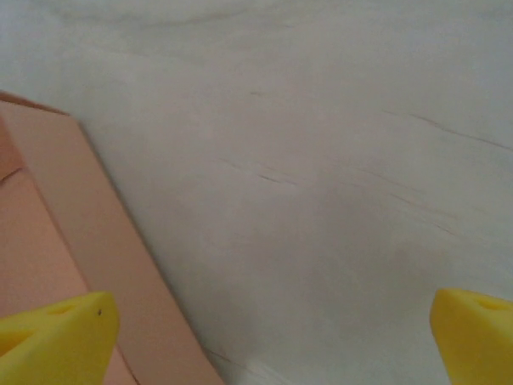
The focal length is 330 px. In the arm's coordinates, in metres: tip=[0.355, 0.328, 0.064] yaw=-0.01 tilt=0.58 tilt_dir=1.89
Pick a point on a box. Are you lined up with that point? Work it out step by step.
Box: at (70, 240)
Spot straight below the gripper: (295, 276)
Gap right in the image ≈ -0.074 m
Gap up in the image ≈ 0.017 m
Image right, in the arm's axes = (cos(yaw), sin(yaw)) = (cos(-0.01), sin(-0.01)) = (1.000, -0.010)
Image up, in the arm's axes = (-sin(yaw), cos(yaw)) = (0.010, 1.000)
Move = gap right * image right + gap up * image up = -0.074 * (1.000, -0.010) + 0.017 * (0.010, 1.000) = (-0.074, 0.018) m
New position = tip + move = (0.355, 0.328) + (-0.074, 0.018) = (0.281, 0.346) m
Length of the move = sqrt((-0.074)^2 + 0.018^2) = 0.076 m
Lined up (within 0.02 m)? 0.076 >= 0.02, so no
